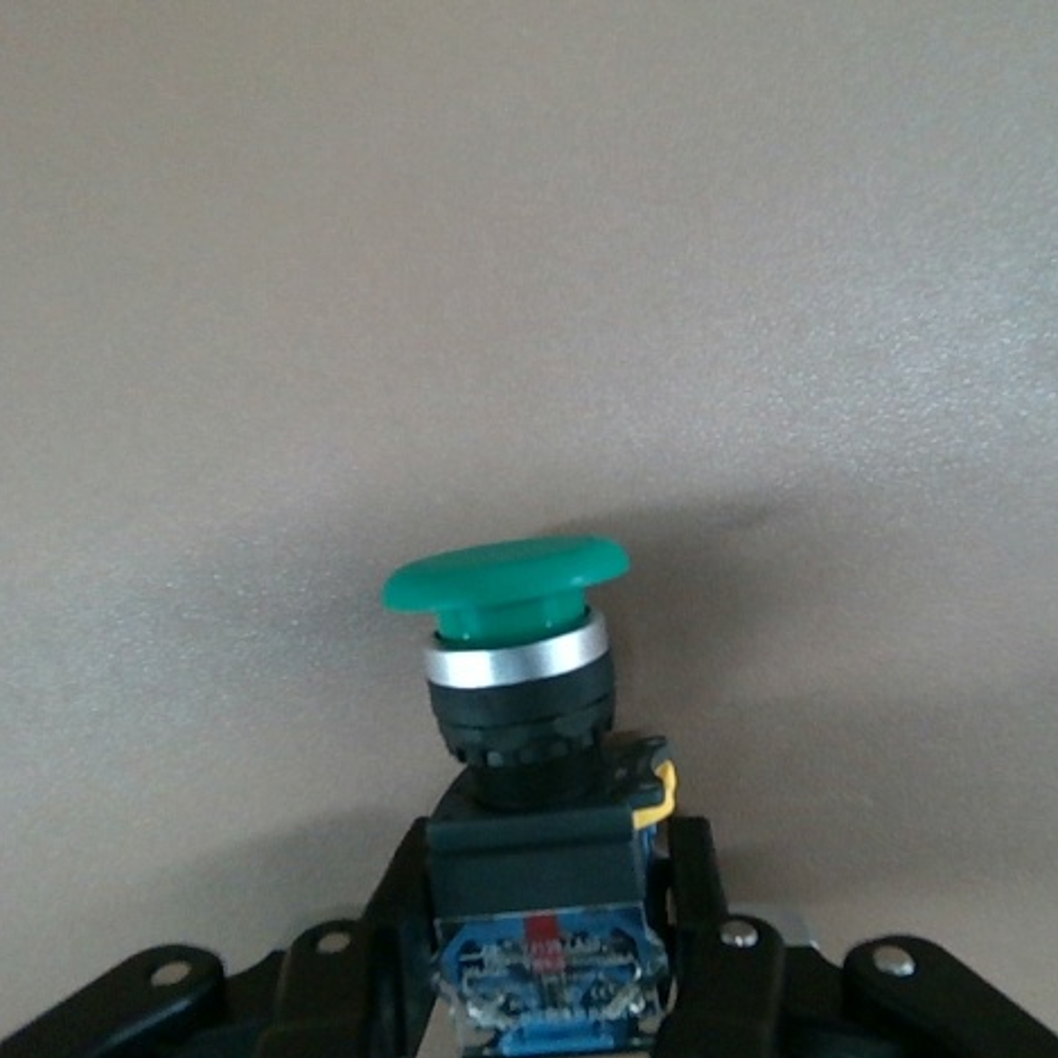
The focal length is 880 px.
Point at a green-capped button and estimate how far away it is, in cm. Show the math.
Pixel: (508, 592)
Edges: (404, 611), (622, 574)
Size in the image = sqrt((622 - 404)**2 + (611 - 574)**2) = 221 px
Real size ~ 3.5 cm
Depth = focal length * real size / size in the image = 880 * 3.5 / 221 = 13.9 cm
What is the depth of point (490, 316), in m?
0.160
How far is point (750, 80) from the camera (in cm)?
15.0
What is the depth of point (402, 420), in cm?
16.4
